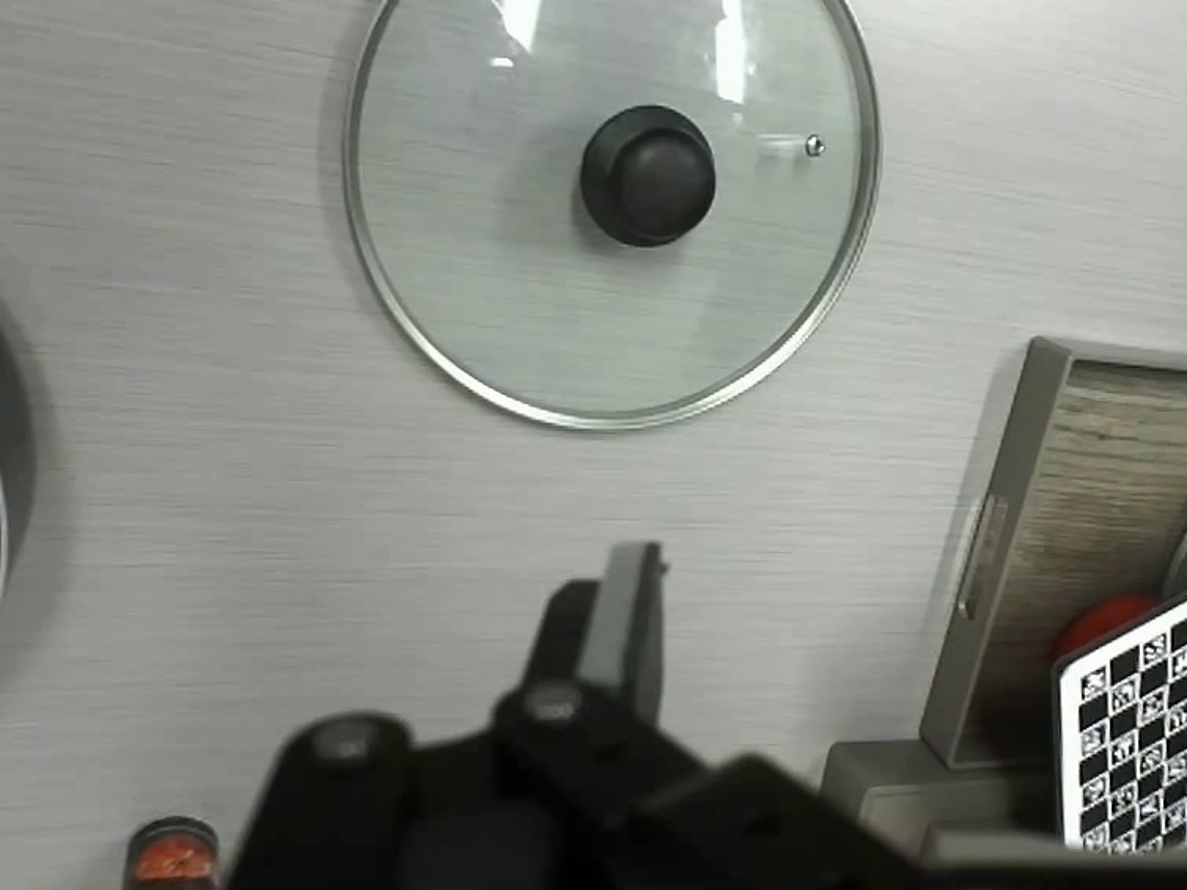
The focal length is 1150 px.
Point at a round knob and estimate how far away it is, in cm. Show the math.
Position in the image: (646, 165)
Edges: (647, 106), (647, 246)
Apparent size = 246 − 106 = 140 px
True size ≈ 5.8 cm
Distance from the camera = focal length × true size / apparent size = 1150 × 5.8 / 140 = 47.6 cm
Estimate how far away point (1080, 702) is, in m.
0.578
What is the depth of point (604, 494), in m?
0.575
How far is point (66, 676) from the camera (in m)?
0.513
